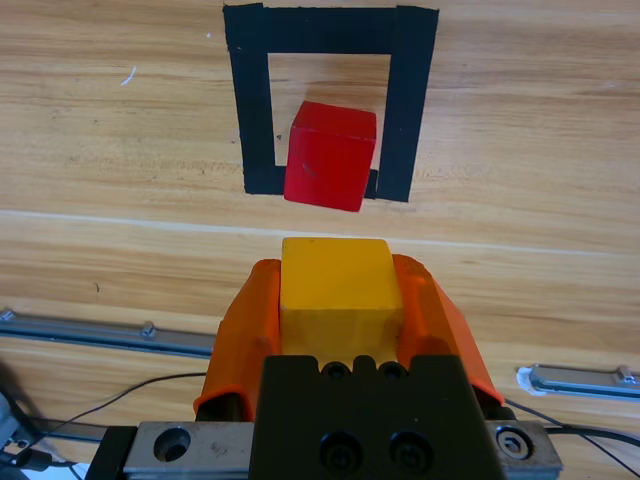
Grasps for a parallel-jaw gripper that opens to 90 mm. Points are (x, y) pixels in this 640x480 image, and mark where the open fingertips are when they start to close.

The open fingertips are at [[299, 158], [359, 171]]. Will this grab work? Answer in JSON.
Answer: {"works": false, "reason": "too_narrow"}

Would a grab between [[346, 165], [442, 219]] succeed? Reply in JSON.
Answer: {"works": false, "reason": "finger_hits_object"}

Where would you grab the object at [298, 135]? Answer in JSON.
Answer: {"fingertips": [[275, 139], [390, 157]]}

